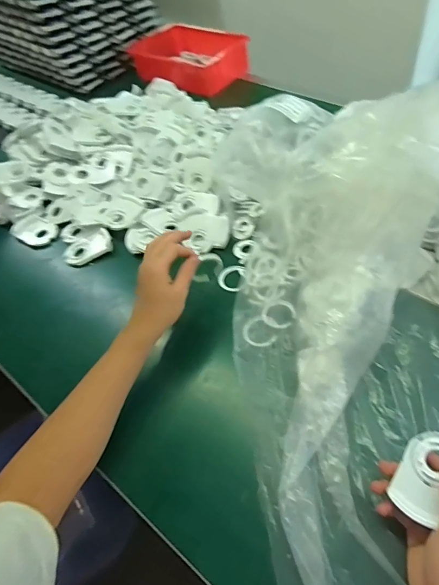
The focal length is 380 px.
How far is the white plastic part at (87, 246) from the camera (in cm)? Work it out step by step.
Opposite edges: (63, 257), (109, 233)
Physical span ~ 9.4 cm
Apparent span = sqrt((109 - 63)**2 + (257 - 233)**2) = 52 px
Distance from the camera = focal length * physical span / apparent span = 380 * 9.4 / 52 = 68.7 cm
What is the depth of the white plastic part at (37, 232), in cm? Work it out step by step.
Opposite edges: (16, 221), (53, 240)
Physical span ~ 7.9 cm
Apparent span = sqrt((53 - 16)**2 + (240 - 221)**2) = 42 px
Distance from the camera = focal length * physical span / apparent span = 380 * 7.9 / 42 = 71.5 cm
